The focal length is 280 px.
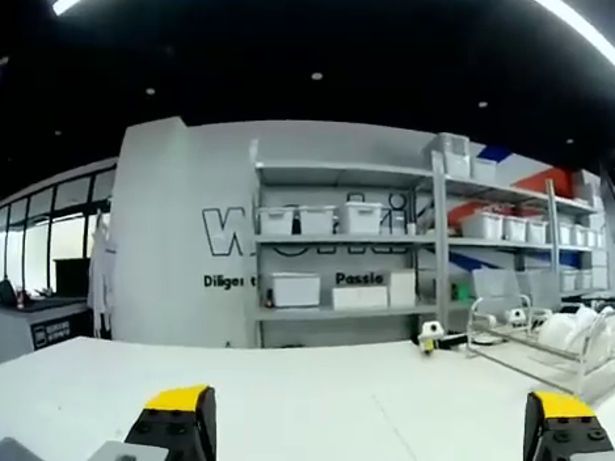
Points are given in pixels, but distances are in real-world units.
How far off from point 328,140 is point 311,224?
1145mm

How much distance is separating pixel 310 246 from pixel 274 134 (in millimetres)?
1274

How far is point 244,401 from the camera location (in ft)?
1.651

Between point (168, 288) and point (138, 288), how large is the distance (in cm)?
35.9

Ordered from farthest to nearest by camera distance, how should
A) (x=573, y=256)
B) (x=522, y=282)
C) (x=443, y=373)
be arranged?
(x=573, y=256) > (x=522, y=282) > (x=443, y=373)

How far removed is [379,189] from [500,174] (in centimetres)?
174.1

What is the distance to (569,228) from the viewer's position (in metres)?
2.166

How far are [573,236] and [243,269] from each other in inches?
147.33

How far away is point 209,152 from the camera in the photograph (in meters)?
2.767

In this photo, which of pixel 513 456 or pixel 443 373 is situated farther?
pixel 443 373

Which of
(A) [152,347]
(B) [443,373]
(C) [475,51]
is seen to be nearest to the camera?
(B) [443,373]

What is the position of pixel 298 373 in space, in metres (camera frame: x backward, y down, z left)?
(-0.669, 0.376, 0.037)

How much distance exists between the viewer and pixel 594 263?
2.342 metres

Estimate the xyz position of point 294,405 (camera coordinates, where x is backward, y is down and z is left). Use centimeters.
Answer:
(-48.6, 35.0, 4.2)

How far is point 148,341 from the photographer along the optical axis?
237.7 centimetres

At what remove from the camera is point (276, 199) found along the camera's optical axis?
8.908ft

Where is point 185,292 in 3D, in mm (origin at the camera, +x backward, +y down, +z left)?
(-2541, 566, 1238)

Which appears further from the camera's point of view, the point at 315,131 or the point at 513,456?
the point at 315,131

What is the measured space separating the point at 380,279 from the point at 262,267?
45.51 inches

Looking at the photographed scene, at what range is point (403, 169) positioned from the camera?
2.183 meters

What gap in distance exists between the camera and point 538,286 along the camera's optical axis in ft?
6.303

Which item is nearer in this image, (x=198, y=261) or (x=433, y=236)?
(x=433, y=236)

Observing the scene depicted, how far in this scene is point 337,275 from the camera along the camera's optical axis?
8.634ft
